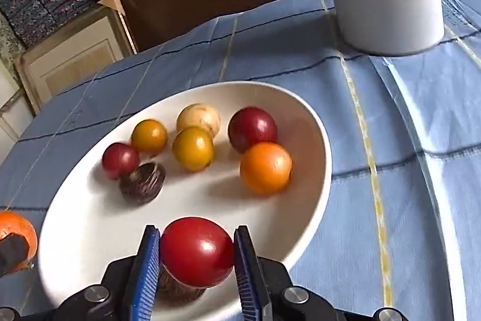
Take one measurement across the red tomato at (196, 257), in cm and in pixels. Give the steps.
Real size ≈ 2.9 cm
Edges: (196, 216), (196, 288)
Size in pixels = 288 - 216 = 72 px
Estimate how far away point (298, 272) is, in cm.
18.2
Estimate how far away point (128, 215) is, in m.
0.277
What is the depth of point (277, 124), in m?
0.261
